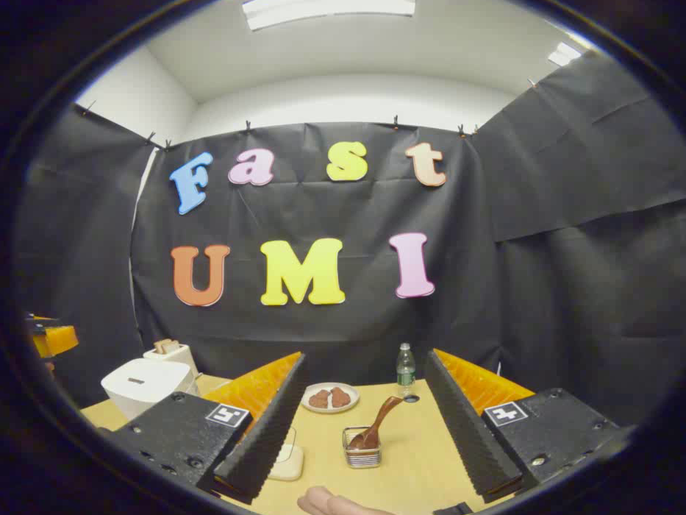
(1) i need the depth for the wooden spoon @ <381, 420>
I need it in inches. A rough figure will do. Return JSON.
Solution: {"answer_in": 15}
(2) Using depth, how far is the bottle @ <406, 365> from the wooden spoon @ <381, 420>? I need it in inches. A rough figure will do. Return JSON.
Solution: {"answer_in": 12}
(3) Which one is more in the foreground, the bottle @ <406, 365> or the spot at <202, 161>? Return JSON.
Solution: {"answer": "bottle @ <406, 365>"}
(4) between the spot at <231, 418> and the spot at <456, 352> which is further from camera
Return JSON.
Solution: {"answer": "spot at <456, 352>"}
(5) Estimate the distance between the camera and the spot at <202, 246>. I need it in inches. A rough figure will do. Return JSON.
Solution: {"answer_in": 38}
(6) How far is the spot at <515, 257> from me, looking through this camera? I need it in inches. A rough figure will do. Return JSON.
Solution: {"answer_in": 32}
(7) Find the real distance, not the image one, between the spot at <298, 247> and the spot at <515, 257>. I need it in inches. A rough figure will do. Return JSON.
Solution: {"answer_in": 37}
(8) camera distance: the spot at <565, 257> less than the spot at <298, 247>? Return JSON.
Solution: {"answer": true}
